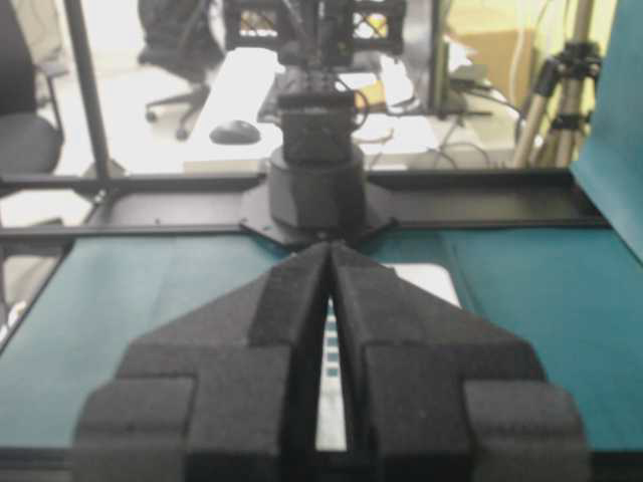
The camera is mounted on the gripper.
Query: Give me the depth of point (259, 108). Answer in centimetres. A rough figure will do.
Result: around 141 cm
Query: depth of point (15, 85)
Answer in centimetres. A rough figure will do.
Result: around 207 cm
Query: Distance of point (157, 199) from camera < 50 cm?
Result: nope
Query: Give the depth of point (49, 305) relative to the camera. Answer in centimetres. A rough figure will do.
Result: around 69 cm
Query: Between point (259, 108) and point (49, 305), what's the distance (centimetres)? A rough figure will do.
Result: around 82 cm
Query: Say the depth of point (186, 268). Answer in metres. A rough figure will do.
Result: around 0.76 m
